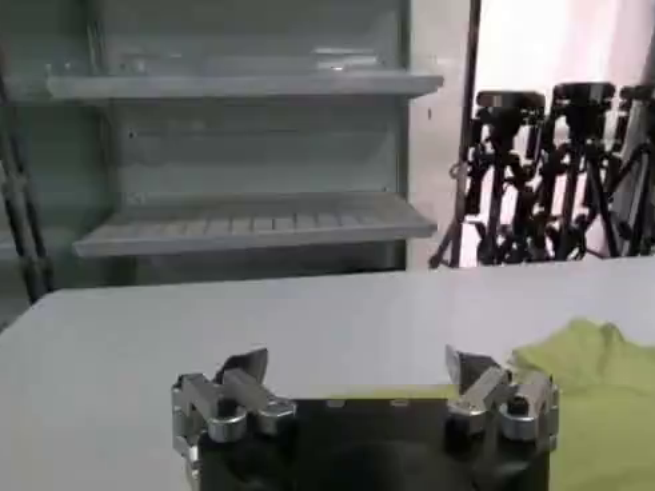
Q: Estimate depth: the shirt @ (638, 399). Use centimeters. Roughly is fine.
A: 40 cm
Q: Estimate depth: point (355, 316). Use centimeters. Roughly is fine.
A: 56 cm
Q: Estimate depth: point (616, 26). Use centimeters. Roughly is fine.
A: 166 cm
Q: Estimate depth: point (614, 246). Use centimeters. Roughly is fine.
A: 144 cm
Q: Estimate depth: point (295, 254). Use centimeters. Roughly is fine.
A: 147 cm
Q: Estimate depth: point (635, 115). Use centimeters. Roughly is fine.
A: 144 cm
